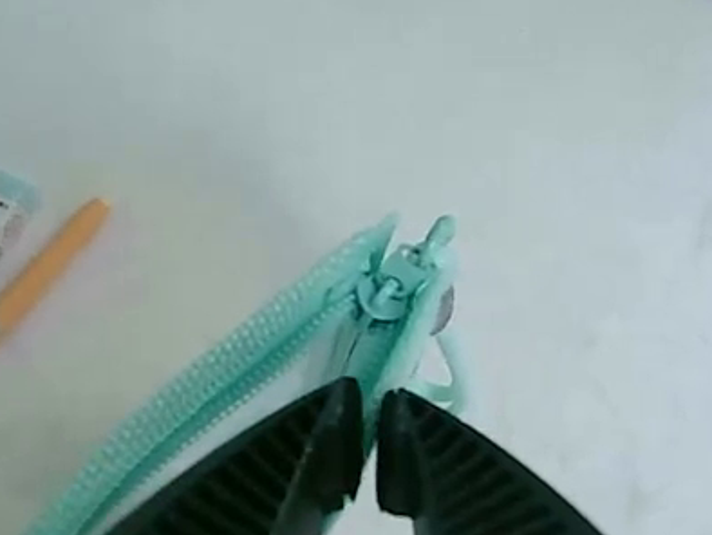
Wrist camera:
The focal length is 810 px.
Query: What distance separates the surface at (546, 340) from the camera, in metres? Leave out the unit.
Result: 0.337
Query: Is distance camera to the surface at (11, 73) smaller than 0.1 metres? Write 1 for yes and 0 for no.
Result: 0
